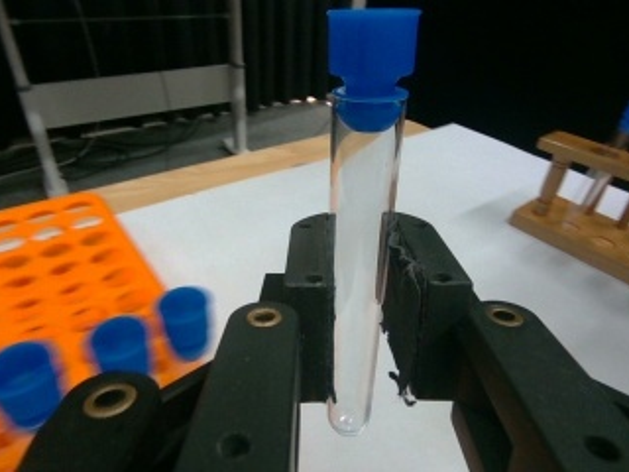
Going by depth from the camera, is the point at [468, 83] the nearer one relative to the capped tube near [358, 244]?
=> no
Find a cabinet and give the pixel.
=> not in frame
